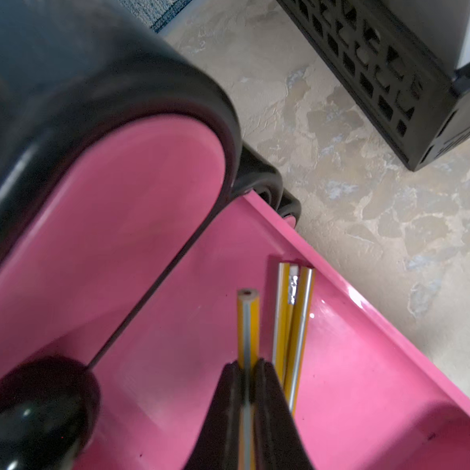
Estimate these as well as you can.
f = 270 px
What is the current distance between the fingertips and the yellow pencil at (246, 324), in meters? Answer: 0.030 meters.
